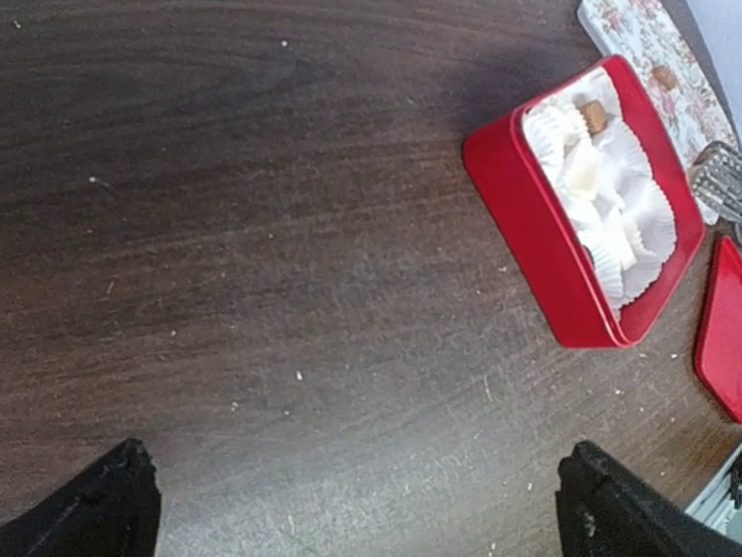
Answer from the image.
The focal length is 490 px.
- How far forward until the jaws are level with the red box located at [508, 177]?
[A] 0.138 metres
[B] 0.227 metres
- [B] 0.227 metres
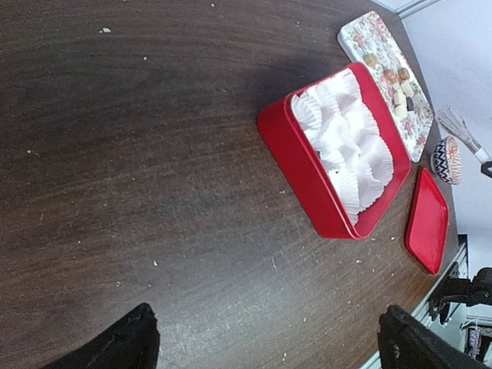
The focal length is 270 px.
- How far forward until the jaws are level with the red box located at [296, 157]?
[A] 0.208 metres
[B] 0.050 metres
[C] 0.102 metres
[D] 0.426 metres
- [A] 0.208 metres
